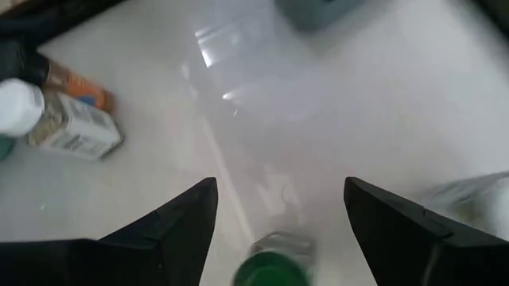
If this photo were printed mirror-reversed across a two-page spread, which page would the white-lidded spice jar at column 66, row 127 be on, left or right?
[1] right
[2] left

1

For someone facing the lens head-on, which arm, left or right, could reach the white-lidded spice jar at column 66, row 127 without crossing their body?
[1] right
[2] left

1

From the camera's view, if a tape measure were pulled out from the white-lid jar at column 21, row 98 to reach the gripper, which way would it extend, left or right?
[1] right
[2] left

1

